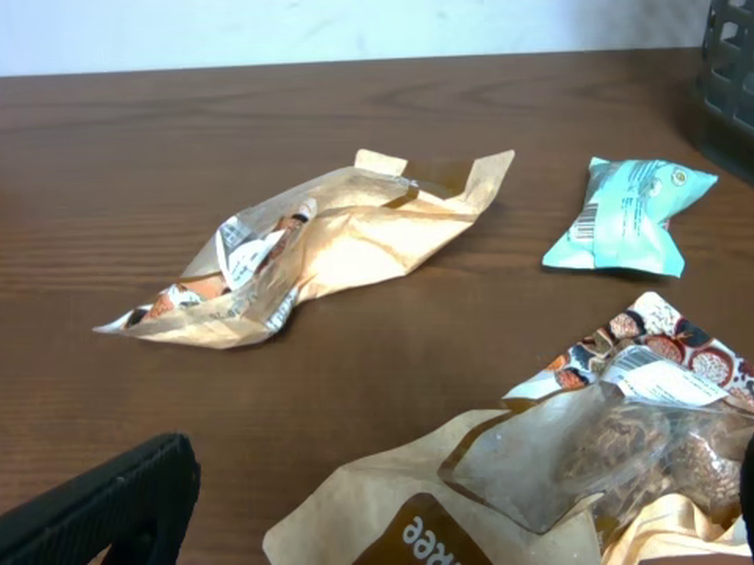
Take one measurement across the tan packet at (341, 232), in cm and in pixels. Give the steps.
Physical size ≈ 21.9 cm
Opposite edges: (139, 336), (493, 155)
Size in the image = √((493 − 139)² + (336 − 155)²) = 398 px
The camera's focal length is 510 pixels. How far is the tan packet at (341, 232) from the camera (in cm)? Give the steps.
Depth = focal length × physical size / size in the image = 510 × 21.9 / 398 = 28.1 cm
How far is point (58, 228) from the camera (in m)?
0.364
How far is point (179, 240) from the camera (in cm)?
35.1
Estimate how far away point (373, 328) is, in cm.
29.1
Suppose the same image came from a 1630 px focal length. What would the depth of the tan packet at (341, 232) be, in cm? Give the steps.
Depth = focal length × physical size / size in the image = 1630 × 21.9 / 398 = 89.7 cm
